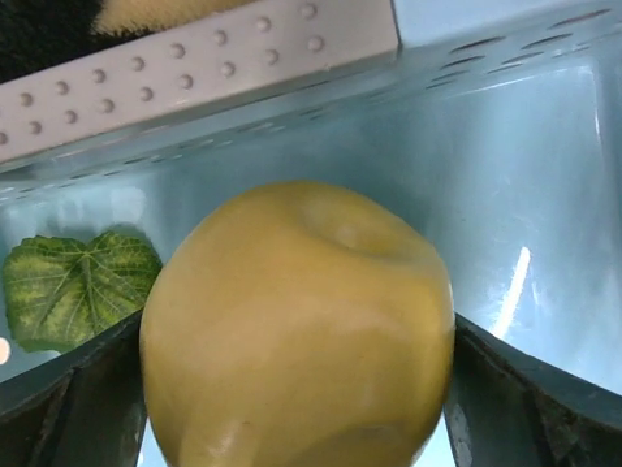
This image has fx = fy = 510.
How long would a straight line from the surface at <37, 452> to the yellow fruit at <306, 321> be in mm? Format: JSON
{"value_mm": 49}
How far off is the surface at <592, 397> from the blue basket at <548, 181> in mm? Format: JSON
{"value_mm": 78}
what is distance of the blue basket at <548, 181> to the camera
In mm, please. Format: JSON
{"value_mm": 147}
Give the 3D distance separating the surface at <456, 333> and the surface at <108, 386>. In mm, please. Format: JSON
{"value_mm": 83}
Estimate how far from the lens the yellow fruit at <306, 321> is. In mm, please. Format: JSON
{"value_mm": 93}
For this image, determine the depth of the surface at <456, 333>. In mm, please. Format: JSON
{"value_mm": 126}
